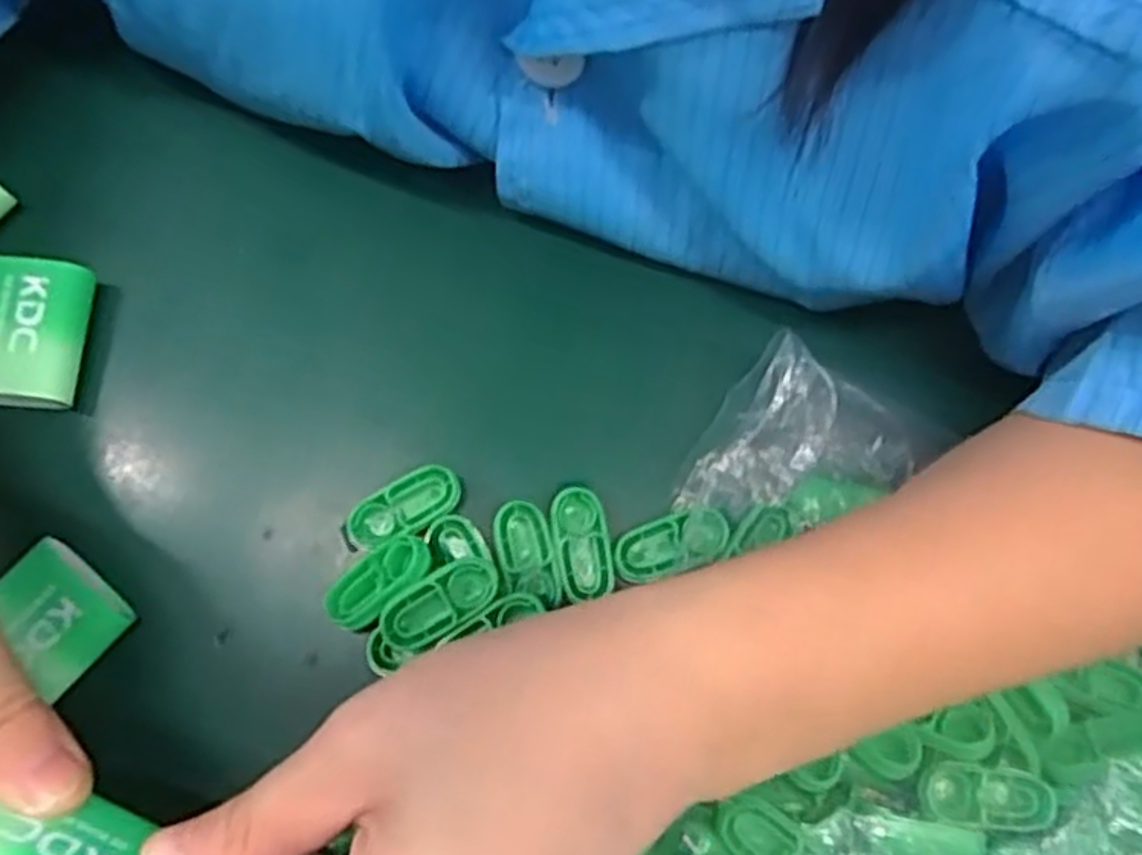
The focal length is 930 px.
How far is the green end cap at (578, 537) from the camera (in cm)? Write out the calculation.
Opposite edges: (571, 485), (594, 598)
Actual span ≈ 3.4 cm
Span in the image = sqrt((594 - 571)^2 + (598 - 485)^2) = 115 px
Depth = focal length * actual span / span in the image = 930 * 3.4 / 115 = 27.5 cm
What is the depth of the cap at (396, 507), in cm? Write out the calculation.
Opposite edges: (346, 540), (457, 476)
Actual span ≈ 3.7 cm
Span in the image = sqrt((457 - 346)^2 + (540 - 476)^2) = 128 px
Depth = focal length * actual span / span in the image = 930 * 3.7 / 128 = 26.9 cm
